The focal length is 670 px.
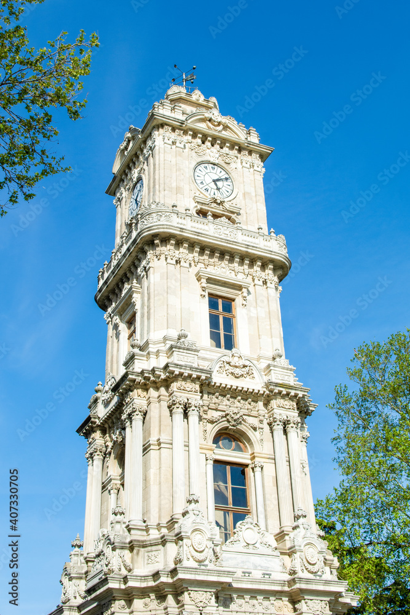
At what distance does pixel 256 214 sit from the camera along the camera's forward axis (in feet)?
109

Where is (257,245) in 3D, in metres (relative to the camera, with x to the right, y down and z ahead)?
(2.41, -2.85, 30.83)

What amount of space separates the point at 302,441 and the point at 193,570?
9059mm

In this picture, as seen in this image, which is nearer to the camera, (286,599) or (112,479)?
(286,599)

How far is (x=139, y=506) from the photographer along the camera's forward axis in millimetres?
23500

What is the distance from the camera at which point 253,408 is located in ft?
88.6

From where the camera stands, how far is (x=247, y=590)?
2238 cm

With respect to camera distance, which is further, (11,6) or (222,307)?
(222,307)

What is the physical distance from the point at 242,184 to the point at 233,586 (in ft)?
64.3

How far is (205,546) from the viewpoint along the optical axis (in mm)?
21297

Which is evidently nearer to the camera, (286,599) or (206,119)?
(286,599)

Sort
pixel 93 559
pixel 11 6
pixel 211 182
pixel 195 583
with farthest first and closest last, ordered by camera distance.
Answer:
pixel 211 182 > pixel 93 559 > pixel 195 583 > pixel 11 6

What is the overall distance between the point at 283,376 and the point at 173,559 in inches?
367

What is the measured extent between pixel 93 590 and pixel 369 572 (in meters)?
10.4

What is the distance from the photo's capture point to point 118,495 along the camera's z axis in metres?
28.0

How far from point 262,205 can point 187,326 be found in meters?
9.39

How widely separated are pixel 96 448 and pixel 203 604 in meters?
10.6

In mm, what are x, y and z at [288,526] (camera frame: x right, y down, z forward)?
(3084, 8084, 24688)

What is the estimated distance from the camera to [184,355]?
2545 centimetres

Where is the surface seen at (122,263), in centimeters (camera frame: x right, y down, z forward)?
(-384, -203, 3097)

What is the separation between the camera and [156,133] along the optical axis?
107 feet

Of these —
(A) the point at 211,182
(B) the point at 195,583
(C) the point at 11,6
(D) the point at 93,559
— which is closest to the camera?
(C) the point at 11,6

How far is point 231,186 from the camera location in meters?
33.7
